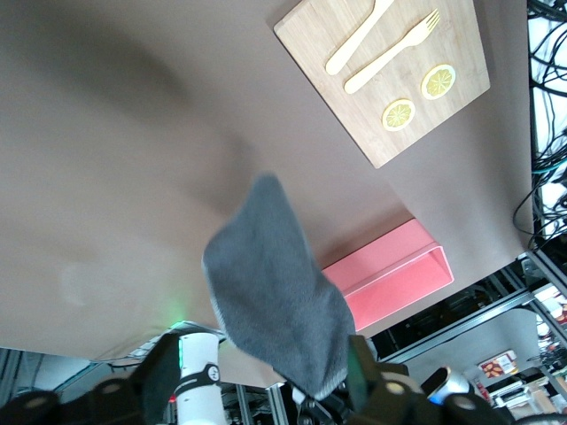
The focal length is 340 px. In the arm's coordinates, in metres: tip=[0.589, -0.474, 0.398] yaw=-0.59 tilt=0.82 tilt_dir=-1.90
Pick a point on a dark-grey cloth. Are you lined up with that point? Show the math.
Dark-grey cloth: at (278, 309)
Going straight down, the gripper lands at: (186, 26)
Gap right in the image: about 0.020 m
Gap up in the image: about -0.096 m
Image right, in the arm's axes = (cos(yaw), sin(yaw)) = (cos(-0.59), sin(-0.59)) = (0.831, -0.556)
Image up, in the arm's axes = (-sin(yaw), cos(yaw)) = (0.556, 0.831)
Move = gap right * image right + gap up * image up = 0.020 * (0.831, -0.556) + (-0.096) * (0.556, 0.831) = (-0.037, -0.091) m
Goal = tip + move = (0.589, -0.474) + (-0.037, -0.091) = (0.552, -0.565) m
Distance to move = sqrt((-0.037)^2 + (-0.091)^2) = 0.098 m
Lined up (within 0.02 m)? 0.098 >= 0.02, so no
